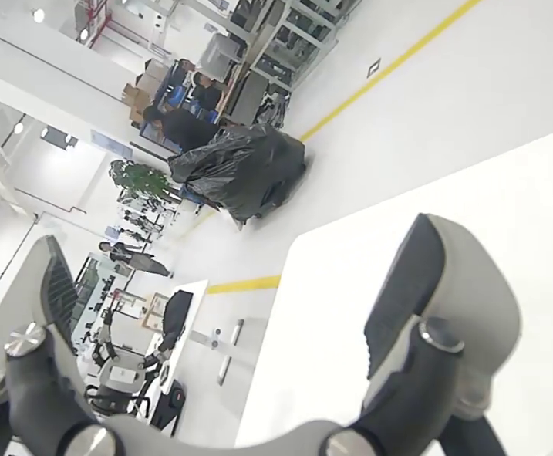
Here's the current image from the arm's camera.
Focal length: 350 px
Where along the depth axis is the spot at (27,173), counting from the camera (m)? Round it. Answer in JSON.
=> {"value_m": 6.2}
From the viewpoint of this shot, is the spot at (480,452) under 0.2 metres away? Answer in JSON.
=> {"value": true}
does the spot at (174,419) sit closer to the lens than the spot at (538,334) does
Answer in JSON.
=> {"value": false}
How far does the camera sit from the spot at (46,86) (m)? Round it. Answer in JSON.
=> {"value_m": 3.8}
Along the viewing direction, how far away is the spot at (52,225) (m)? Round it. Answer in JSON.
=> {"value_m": 6.6}
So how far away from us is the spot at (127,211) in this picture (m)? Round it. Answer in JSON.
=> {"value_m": 6.5}
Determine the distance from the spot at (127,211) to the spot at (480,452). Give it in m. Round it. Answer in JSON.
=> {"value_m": 7.2}
